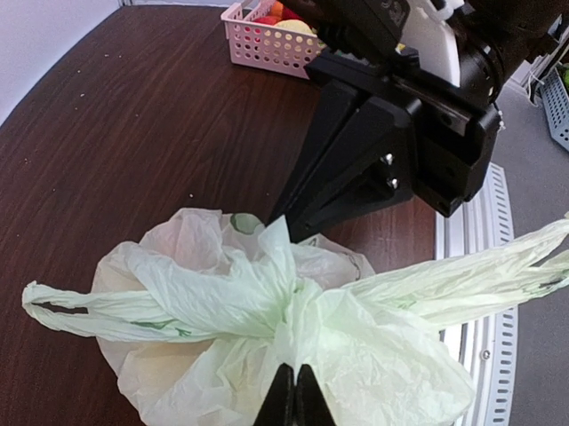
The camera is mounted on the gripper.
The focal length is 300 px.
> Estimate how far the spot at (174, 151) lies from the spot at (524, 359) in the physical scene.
48.8 centimeters
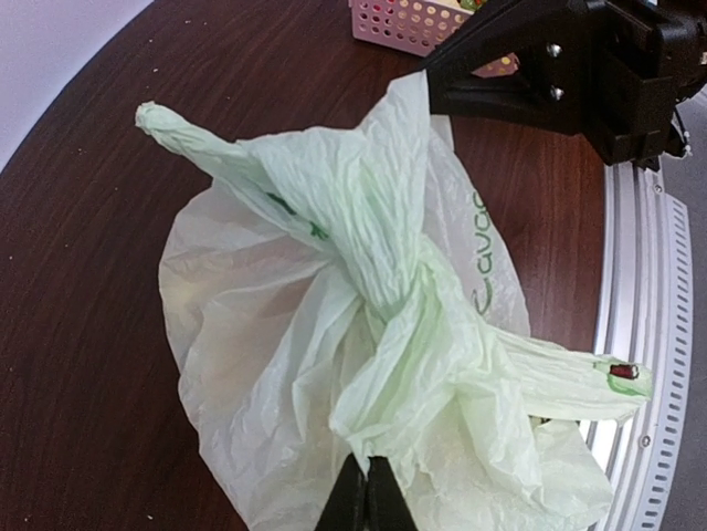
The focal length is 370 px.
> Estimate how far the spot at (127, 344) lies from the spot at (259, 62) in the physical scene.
32.7 centimeters
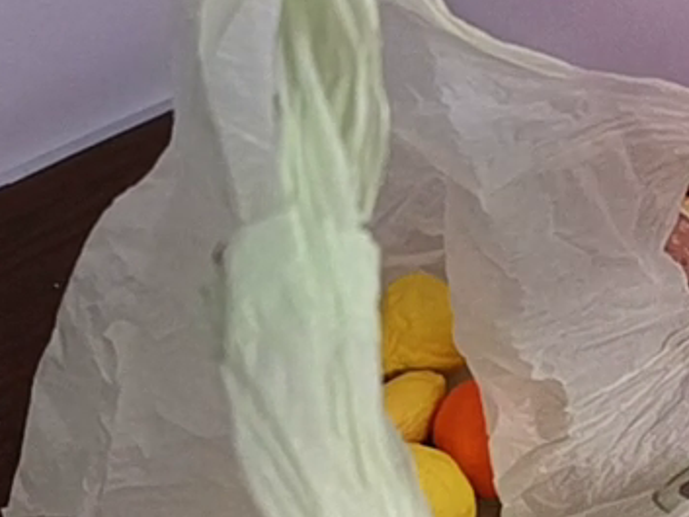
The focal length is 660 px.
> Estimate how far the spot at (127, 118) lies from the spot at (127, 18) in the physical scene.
10.1 centimeters
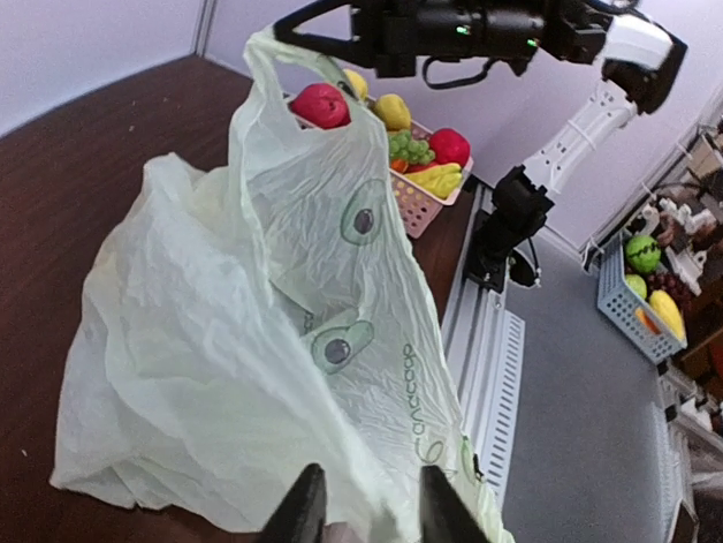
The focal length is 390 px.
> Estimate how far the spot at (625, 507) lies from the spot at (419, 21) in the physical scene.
60.5 centimeters
